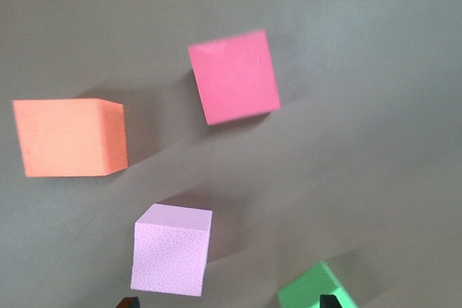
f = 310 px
Operator: If you numbered the orange cube @ (71, 137) and the green cube @ (300, 297) from left to right, which would get number 1: the green cube @ (300, 297) or the orange cube @ (71, 137)?
Robot: the orange cube
Operator: If the arm must approach the green cube @ (300, 297) from the side without crossing over the orange cube @ (71, 137) in the image, should it come from the left or right?
Robot: right
